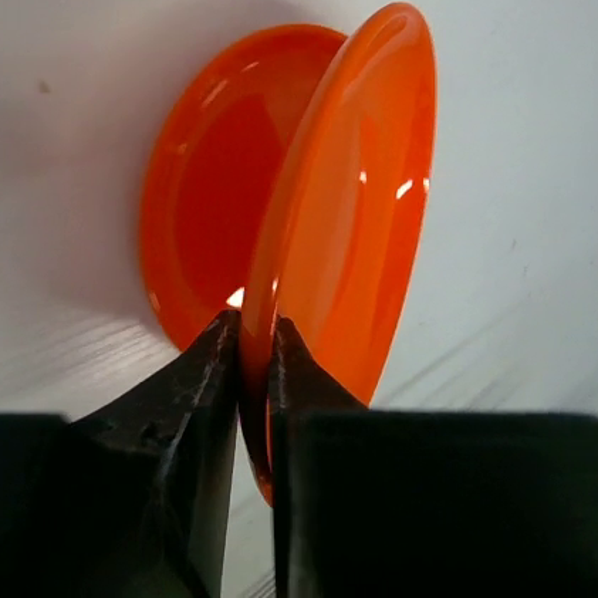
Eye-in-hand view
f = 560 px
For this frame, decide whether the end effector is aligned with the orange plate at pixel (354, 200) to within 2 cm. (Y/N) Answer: N
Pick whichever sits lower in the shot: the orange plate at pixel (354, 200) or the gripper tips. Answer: The gripper tips are lower in the shot.
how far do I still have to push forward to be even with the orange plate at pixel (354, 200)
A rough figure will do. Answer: The fingertips would draw even with the orange plate at pixel (354, 200) after a forward move of 8 cm.
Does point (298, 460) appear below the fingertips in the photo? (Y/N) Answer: Y.
